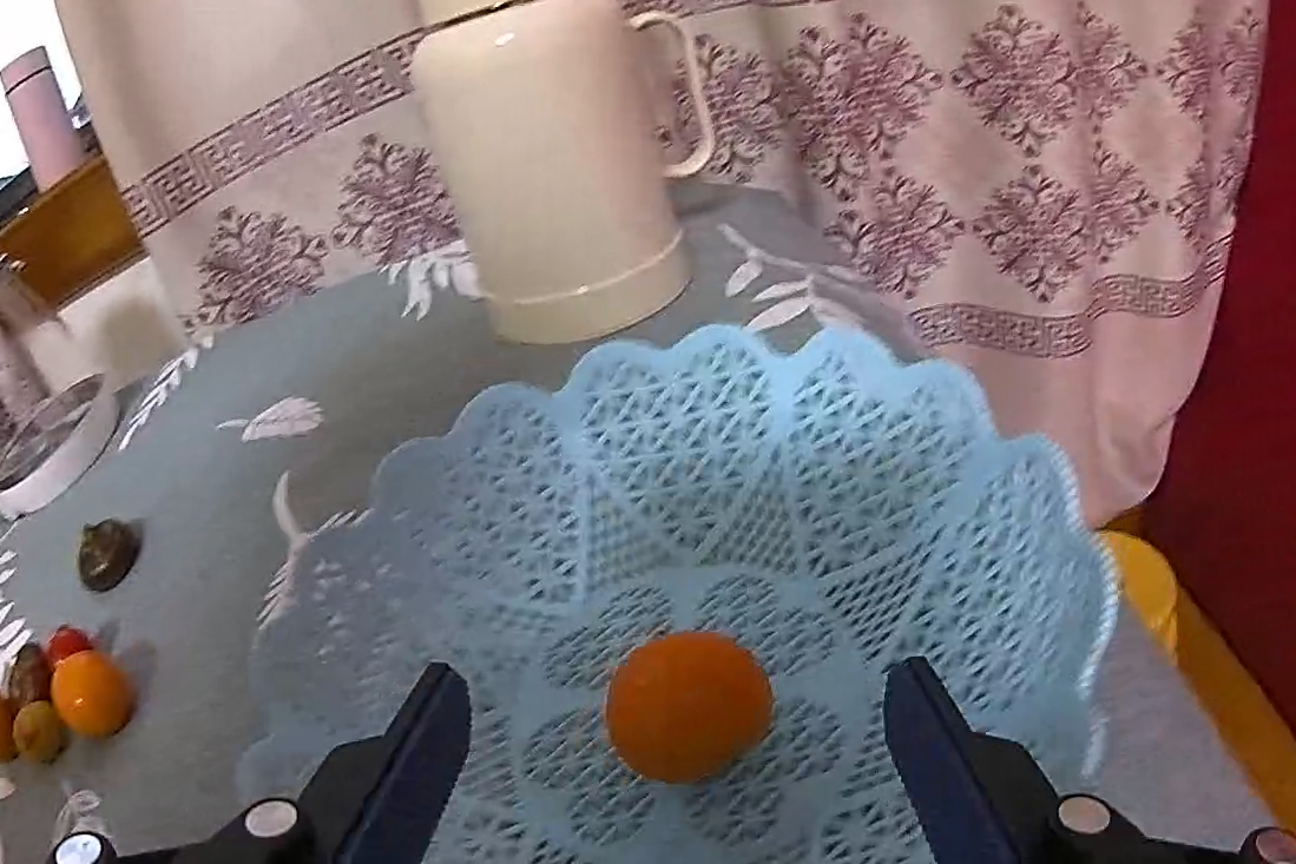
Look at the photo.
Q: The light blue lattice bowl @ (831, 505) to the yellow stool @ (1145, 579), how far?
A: 87.1 cm
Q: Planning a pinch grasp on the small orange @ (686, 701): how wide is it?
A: 3.9 cm
